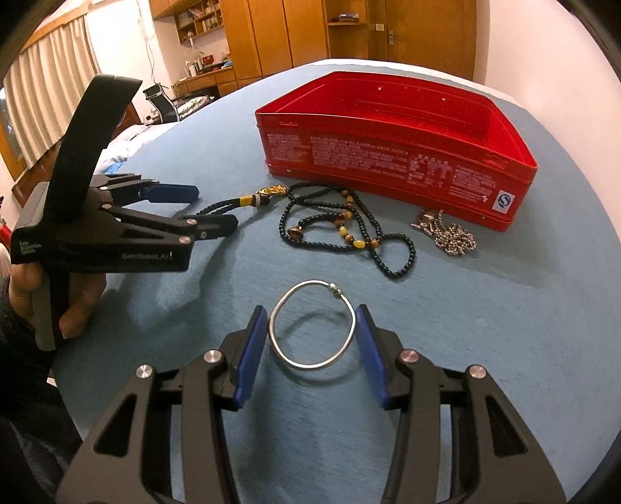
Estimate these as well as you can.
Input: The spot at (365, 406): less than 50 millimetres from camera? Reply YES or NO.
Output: NO
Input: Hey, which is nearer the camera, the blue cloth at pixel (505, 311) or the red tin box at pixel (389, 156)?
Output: blue cloth
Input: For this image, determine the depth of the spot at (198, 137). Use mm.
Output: 352
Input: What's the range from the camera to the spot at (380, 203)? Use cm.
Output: 19.1
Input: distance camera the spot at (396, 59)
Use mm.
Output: 1697
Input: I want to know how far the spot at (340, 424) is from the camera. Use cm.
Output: 9.7
